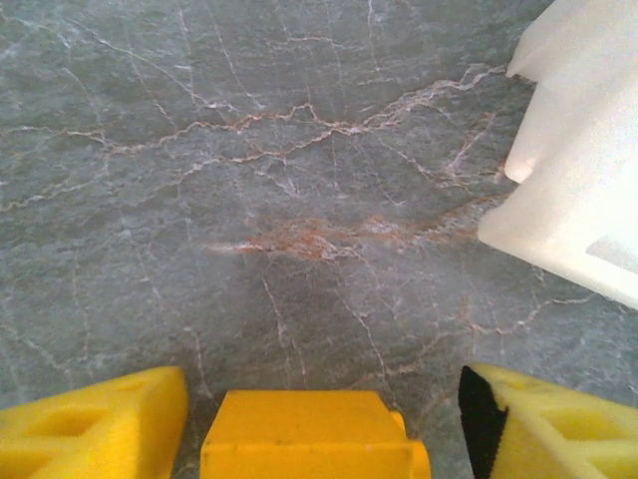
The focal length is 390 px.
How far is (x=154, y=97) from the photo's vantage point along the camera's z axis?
103mm

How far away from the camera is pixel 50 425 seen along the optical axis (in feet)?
0.232

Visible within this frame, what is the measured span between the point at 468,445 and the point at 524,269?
0.049 m

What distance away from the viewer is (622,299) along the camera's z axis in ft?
0.267

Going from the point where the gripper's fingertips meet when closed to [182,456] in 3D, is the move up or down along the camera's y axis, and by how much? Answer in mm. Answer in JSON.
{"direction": "down", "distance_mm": 20}

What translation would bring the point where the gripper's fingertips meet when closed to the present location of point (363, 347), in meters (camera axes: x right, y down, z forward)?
(0.012, -0.007, 0.009)

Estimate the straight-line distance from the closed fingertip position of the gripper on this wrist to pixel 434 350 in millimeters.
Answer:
33

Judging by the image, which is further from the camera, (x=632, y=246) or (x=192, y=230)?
(x=192, y=230)

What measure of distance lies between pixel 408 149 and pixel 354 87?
22 mm

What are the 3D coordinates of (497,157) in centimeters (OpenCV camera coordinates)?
(5.1, -2.3, 10.9)

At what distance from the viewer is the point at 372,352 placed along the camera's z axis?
0.337 feet

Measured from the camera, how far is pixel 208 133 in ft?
0.340

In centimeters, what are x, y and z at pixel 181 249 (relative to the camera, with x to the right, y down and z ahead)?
(-3.4, 0.2, 10.1)

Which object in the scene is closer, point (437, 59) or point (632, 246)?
point (632, 246)

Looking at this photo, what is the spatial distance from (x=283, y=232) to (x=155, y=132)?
0.043m

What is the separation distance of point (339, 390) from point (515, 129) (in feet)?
0.285

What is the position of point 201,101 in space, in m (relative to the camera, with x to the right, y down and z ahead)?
(-0.030, -0.037, 0.104)

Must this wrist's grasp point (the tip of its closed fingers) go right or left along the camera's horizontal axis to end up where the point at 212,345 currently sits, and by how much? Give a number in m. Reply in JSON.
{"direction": "left", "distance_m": 0.027}

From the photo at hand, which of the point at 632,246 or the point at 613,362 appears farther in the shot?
the point at 613,362

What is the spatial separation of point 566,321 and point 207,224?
101 millimetres

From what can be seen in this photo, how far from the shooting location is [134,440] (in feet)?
0.236

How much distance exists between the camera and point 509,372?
0.275 feet

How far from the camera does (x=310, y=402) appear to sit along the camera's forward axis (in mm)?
88

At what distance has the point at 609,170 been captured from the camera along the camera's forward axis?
6.5cm
